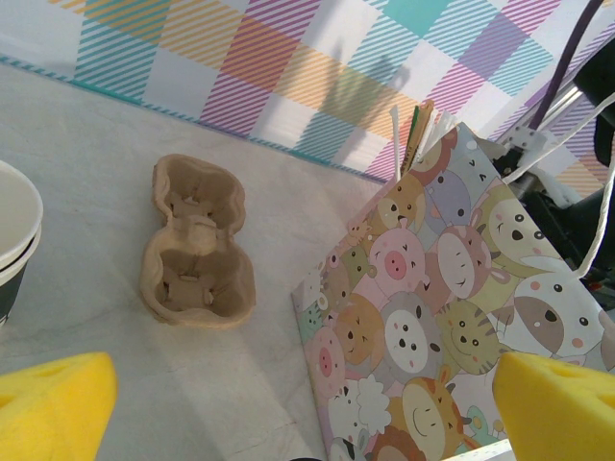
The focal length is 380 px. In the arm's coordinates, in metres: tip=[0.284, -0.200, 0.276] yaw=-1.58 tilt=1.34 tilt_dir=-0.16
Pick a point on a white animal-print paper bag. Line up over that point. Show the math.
White animal-print paper bag: at (452, 316)
Going straight down, the gripper lands: below the image
Error right in the image ≈ 0.164 m
Error up in the image ≈ 0.115 m
Image right, in the arm's axes = (cos(yaw), sin(yaw)) = (cos(-1.58), sin(-1.58)) = (-0.009, -1.000)
Image up, in the arm's axes = (-sin(yaw), cos(yaw)) = (1.000, -0.009)
Move = error right × image right + error up × image up = 0.164 × (-0.009, -1.000) + 0.115 × (1.000, -0.009) = (0.114, -0.165) m
Goal = tip + move = (0.284, -0.200) + (0.114, -0.165) = (0.398, -0.365) m
Distance to move = √(0.114² + (-0.165)²) = 0.201 m
Lined up already (within 0.02 m)? 0.201 ≥ 0.02, so no
